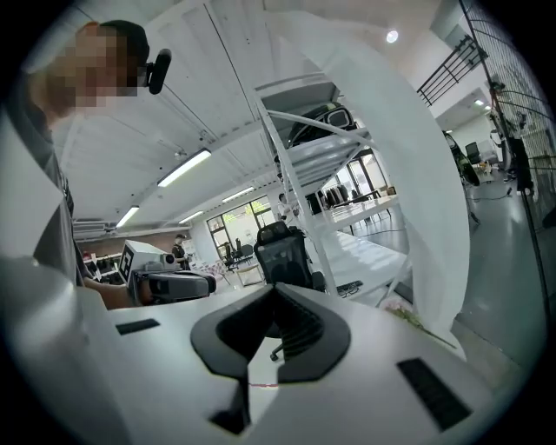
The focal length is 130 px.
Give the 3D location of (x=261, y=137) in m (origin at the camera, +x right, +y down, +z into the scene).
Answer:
(-0.362, -1.732, 2.494)

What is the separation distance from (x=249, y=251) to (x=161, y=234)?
339.5 cm

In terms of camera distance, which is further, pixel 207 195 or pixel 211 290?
pixel 207 195

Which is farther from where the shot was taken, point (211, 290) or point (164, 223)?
point (164, 223)

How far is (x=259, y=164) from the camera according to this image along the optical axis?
3622 mm

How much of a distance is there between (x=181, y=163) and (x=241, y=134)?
3.763 feet

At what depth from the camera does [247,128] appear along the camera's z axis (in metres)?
2.021

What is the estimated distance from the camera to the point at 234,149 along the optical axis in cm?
255.3

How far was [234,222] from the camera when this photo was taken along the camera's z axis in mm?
4155

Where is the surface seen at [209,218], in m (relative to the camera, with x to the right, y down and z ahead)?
(-2.330, -0.035, 4.164)

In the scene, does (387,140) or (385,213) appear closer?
(387,140)

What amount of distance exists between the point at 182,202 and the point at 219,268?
2.516 m

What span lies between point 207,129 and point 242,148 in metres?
0.981

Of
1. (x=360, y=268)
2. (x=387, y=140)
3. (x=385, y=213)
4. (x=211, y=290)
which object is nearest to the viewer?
(x=211, y=290)

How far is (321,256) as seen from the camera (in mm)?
559

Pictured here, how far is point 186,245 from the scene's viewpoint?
3900 mm

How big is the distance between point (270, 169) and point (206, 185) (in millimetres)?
1959

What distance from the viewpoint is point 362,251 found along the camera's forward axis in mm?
1064

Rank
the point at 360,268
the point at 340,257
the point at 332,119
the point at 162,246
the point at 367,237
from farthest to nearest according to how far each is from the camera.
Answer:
1. the point at 162,246
2. the point at 367,237
3. the point at 340,257
4. the point at 360,268
5. the point at 332,119

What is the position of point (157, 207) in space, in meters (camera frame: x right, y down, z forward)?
(-3.624, -0.370, 3.108)

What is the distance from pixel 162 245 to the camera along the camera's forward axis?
3719mm

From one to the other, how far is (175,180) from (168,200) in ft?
3.472

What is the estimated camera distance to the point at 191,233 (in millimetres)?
4123
